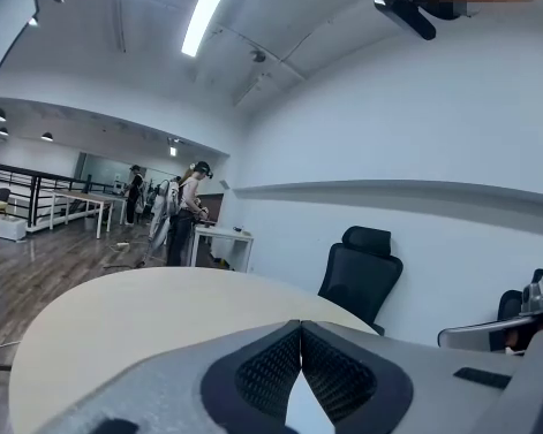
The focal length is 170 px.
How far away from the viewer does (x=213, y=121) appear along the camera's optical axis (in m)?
3.035

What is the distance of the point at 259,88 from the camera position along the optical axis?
2467 millimetres

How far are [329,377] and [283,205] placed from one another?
197.8 centimetres

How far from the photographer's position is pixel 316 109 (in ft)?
5.433

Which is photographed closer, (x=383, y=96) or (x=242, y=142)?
(x=383, y=96)

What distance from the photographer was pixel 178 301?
0.485 meters

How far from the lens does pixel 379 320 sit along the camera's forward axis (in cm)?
86.0

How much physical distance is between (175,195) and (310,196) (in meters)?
1.608

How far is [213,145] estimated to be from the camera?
10.148 feet

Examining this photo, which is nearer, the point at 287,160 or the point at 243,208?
the point at 287,160

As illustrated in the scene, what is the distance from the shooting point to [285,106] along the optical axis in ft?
7.407

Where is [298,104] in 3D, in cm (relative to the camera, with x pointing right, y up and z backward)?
(29.2, 142.4, -199.4)

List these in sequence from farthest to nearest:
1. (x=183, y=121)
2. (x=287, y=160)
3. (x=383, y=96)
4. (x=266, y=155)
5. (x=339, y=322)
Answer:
(x=183, y=121), (x=266, y=155), (x=287, y=160), (x=383, y=96), (x=339, y=322)

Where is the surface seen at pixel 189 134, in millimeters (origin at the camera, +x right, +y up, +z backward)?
(-1445, 1452, -2866)

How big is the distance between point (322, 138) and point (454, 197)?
116.3cm

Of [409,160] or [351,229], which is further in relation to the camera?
[351,229]

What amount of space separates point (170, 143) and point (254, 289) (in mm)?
5243

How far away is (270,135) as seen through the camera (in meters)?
2.407

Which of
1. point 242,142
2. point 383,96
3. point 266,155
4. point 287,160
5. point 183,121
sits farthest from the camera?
point 242,142

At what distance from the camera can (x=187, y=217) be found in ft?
7.178

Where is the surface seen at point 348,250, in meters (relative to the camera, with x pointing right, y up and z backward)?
(0.529, -0.227, -1.103)

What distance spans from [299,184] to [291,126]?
2.766 feet

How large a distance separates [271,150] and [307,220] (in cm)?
116.0
